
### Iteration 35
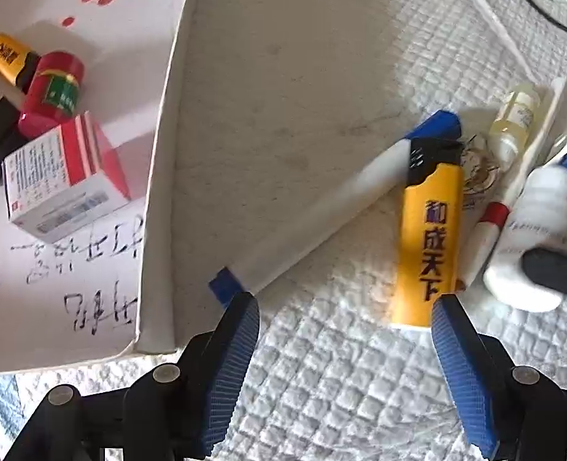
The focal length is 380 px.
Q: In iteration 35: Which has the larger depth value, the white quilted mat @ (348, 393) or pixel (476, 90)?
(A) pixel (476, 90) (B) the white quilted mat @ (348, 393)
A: A

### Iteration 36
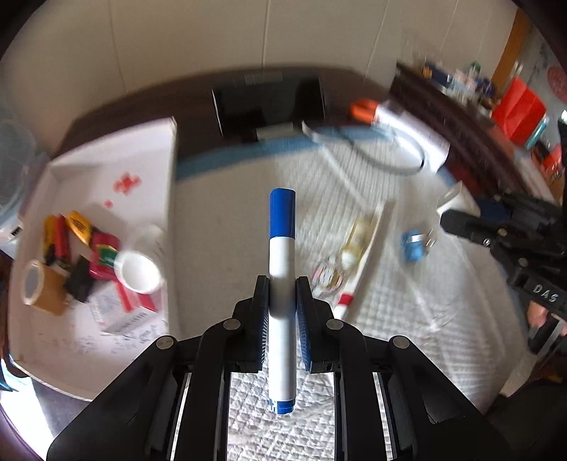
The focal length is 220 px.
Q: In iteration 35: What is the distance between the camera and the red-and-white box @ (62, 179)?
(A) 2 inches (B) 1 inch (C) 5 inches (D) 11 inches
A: C
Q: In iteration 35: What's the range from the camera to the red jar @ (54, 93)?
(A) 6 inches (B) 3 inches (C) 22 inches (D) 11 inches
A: A
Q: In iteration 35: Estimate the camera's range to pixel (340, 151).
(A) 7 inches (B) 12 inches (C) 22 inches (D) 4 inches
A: A
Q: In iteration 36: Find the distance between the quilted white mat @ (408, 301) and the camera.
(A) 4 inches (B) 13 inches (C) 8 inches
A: C
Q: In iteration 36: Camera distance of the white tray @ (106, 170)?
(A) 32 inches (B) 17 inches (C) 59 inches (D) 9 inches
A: D
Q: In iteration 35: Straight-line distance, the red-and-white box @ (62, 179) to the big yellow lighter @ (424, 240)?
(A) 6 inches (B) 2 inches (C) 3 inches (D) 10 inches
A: A
